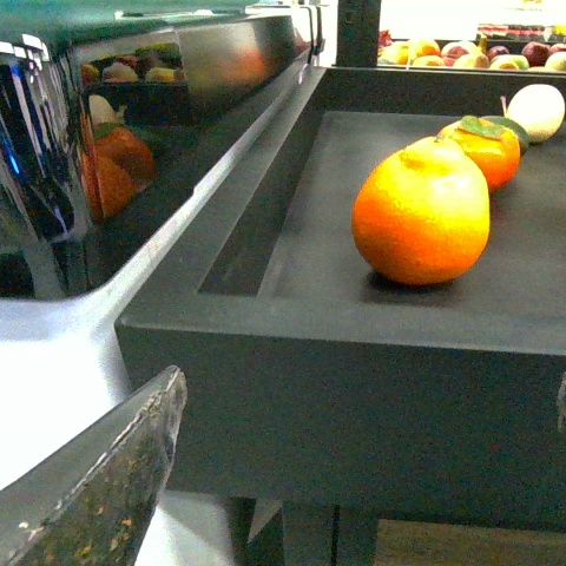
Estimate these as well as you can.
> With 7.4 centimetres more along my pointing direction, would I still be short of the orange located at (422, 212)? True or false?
true
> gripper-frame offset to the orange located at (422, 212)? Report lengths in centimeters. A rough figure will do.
4 right, 3 down, 18 forward
